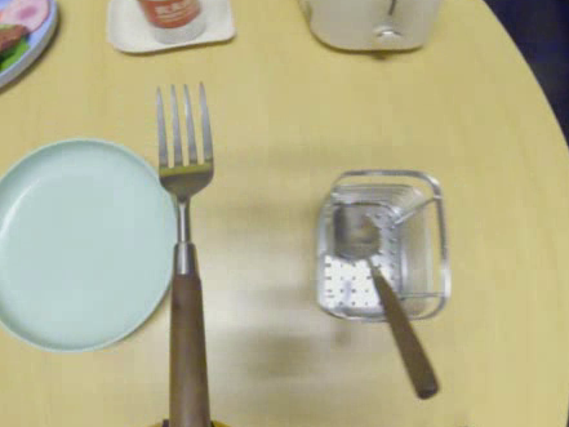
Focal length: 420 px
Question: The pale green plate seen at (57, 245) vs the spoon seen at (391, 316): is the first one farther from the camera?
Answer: yes

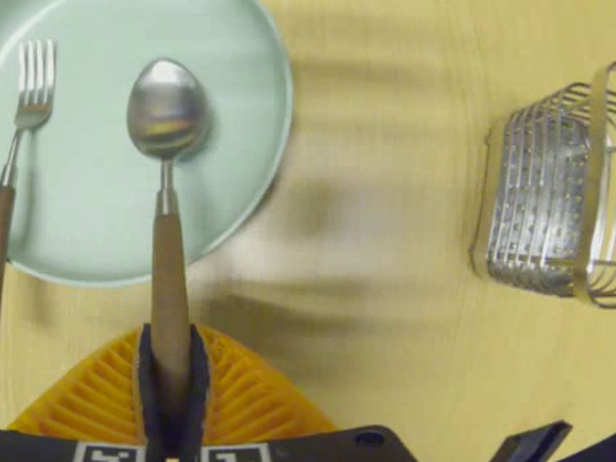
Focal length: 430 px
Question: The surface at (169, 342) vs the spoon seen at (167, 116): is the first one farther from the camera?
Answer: no

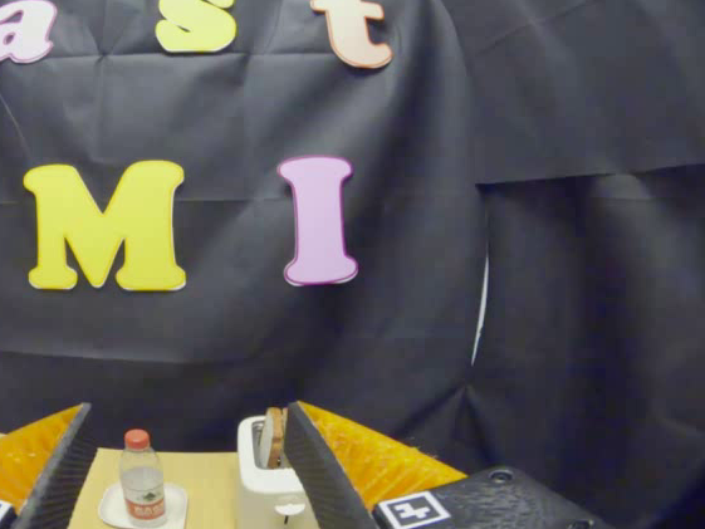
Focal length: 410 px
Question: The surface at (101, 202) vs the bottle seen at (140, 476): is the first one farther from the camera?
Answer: yes

